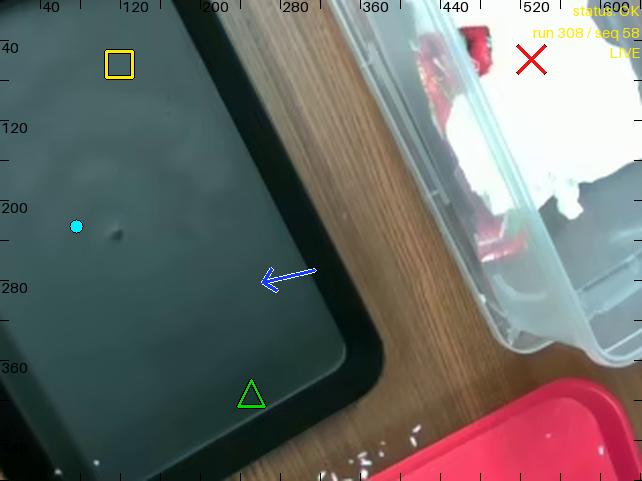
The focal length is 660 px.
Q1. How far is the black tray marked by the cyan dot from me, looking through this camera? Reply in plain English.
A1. The camera sees the black tray marked by the cyan dot at a depth of 13.9 inches.

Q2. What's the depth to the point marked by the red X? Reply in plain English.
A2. The distance between the lens and the point marked by the red X is 15.6 inches.

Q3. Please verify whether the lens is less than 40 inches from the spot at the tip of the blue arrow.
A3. Yep

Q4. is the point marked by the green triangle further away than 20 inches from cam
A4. Nope

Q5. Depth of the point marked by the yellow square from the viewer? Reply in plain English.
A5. The distance between the lens and the point marked by the yellow square is 14.3 inches.

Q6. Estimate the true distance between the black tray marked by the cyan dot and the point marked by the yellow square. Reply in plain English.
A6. Between the black tray marked by the cyan dot and the point marked by the yellow square, the distance is 3.5 inches.

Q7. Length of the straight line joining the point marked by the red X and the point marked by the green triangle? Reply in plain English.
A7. The 3D distance between the point marked by the red X and the point marked by the green triangle comes to 10.1 inches.

